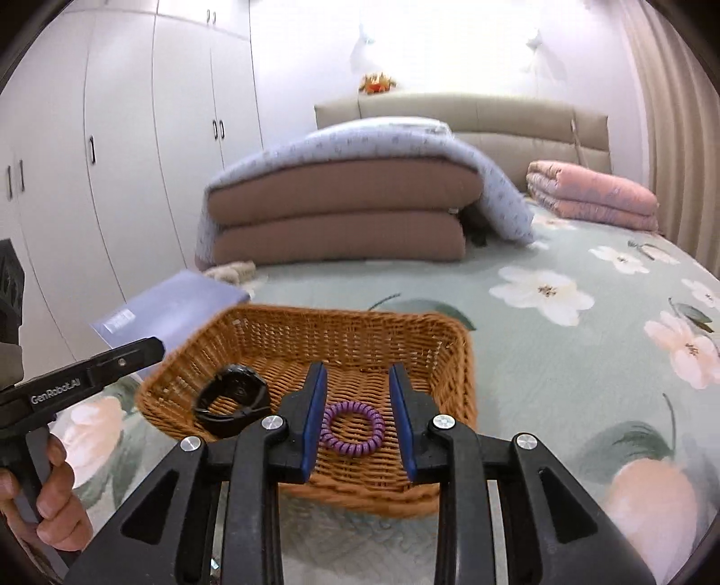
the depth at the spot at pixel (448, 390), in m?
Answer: About 0.199 m
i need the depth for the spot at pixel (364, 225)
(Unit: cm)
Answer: About 55.0 cm
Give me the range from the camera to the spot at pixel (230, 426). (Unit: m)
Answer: About 0.181 m
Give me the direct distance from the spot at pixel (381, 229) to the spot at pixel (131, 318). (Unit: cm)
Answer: About 50.5 cm
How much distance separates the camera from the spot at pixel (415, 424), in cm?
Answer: About 7.6 cm
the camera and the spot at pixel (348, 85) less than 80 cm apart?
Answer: No
